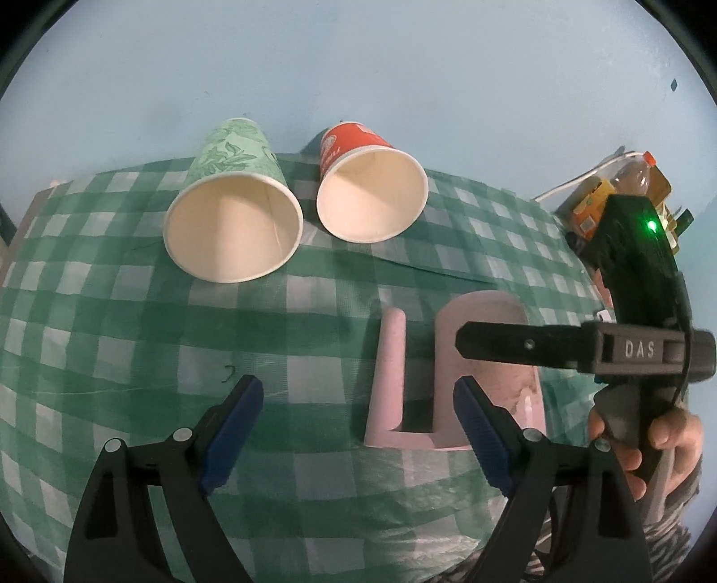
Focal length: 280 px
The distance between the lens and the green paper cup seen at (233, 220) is 18.8 cm.
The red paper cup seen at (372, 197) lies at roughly 24.5 cm from the camera.
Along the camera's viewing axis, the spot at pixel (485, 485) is 16.0 cm out.
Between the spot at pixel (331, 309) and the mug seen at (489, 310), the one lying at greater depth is the spot at pixel (331, 309).
